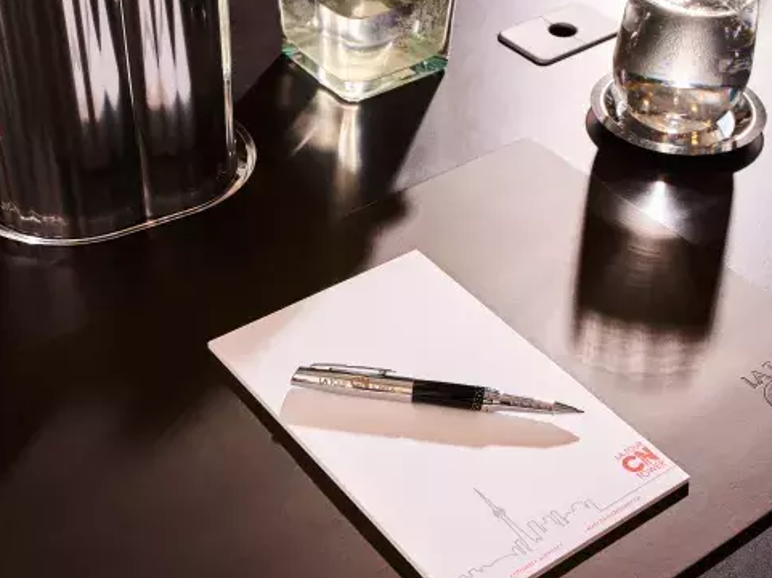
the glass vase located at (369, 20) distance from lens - 111.5 cm
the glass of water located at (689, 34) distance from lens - 107.9 cm
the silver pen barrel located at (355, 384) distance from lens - 93.2 cm
